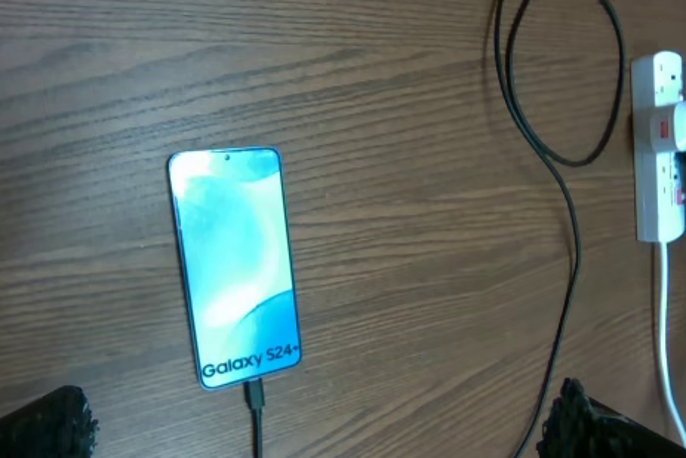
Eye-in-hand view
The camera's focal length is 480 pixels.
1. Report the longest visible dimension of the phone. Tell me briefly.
Tip to tip, the phone measures about 15.6 centimeters.
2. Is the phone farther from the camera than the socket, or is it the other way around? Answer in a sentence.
From the camera's viewpoint, the farther of the phone and the socket is the socket.
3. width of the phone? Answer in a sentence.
A grasp on the phone requires a jaw opening of about 7.3 centimeters.
